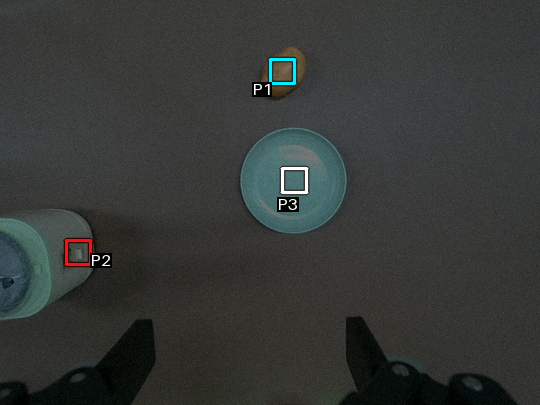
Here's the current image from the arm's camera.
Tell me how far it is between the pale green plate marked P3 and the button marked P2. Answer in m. 0.42m
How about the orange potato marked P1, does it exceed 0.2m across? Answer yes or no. No
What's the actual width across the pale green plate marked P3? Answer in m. 0.20m
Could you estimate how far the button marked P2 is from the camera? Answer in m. 0.59m
